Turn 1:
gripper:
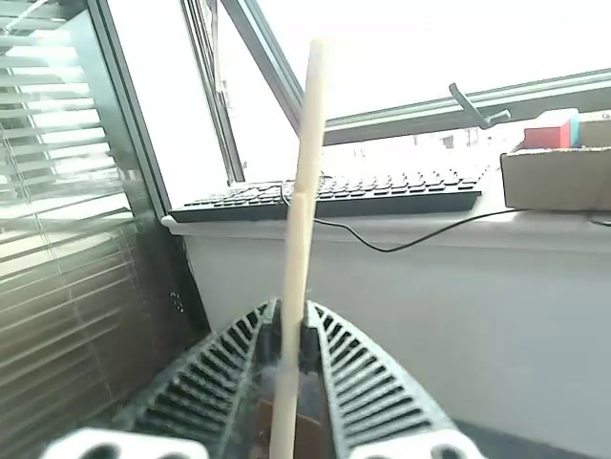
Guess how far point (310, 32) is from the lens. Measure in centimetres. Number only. 80.1
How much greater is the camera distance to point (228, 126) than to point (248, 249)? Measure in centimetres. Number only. 16.7
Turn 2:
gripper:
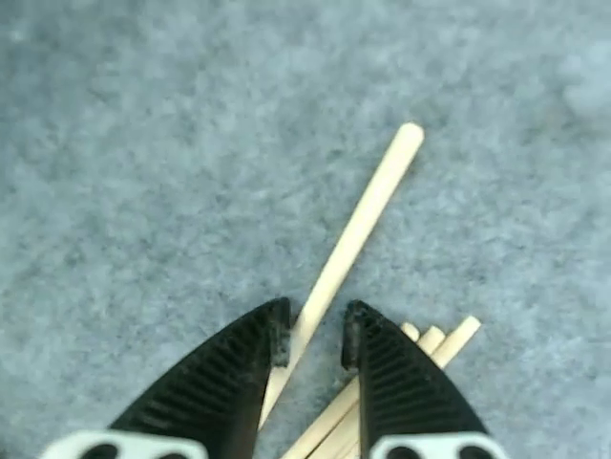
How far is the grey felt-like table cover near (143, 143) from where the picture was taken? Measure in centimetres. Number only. 9.8
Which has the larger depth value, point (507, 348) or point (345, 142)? point (507, 348)
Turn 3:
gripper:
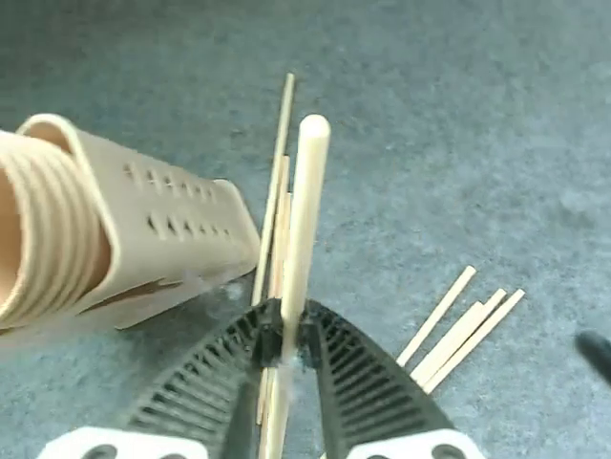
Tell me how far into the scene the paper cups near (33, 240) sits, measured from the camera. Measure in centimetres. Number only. 13.8
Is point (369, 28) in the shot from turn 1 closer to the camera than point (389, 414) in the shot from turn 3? Nope.
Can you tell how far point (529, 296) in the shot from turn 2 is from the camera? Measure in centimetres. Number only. 11.5
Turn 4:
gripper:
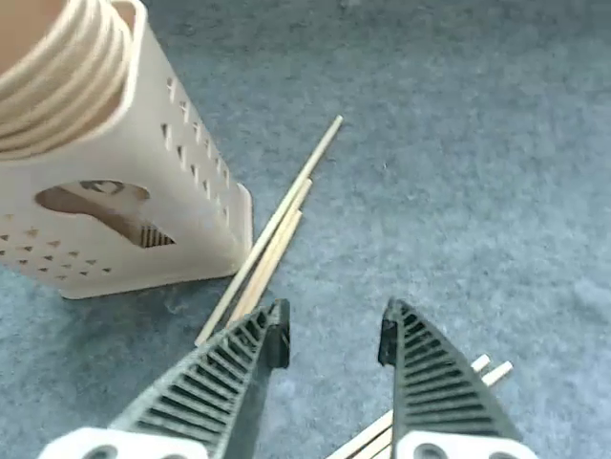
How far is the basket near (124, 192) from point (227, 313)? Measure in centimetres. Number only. 11.2
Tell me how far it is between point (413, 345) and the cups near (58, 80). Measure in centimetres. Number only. 13.5
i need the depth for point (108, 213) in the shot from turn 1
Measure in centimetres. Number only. 67.8
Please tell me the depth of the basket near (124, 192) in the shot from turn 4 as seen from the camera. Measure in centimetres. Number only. 19.4
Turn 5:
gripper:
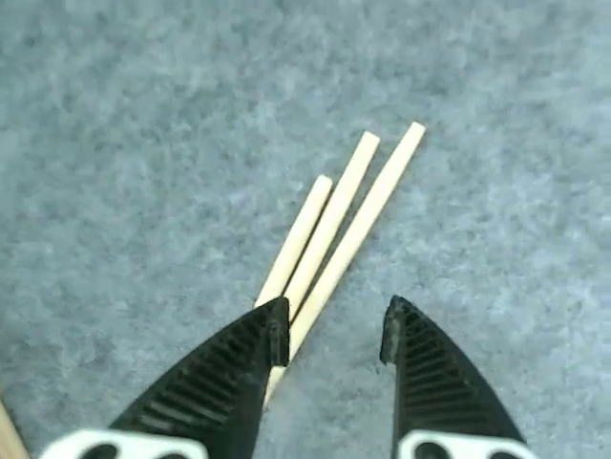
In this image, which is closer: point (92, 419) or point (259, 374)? point (259, 374)
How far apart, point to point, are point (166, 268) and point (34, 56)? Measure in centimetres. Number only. 6.6
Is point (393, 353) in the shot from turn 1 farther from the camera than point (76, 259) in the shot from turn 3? Yep.
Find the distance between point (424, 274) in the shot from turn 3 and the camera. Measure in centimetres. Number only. 28.3
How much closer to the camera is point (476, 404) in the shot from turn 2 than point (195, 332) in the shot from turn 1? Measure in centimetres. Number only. 64.6
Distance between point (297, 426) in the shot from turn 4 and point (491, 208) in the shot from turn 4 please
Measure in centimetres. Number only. 17.8
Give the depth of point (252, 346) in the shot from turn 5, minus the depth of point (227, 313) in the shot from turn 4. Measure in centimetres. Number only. -17.1
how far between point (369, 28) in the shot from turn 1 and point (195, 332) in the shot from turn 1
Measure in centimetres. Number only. 61.9
